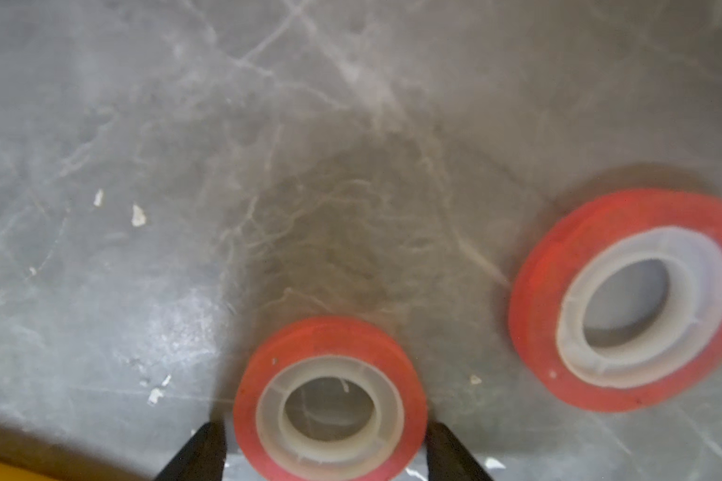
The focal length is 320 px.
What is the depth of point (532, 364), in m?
0.085
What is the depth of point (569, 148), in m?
0.071
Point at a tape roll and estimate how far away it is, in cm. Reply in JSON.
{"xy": [326, 346], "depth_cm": 8.0}
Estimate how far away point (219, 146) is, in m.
0.072
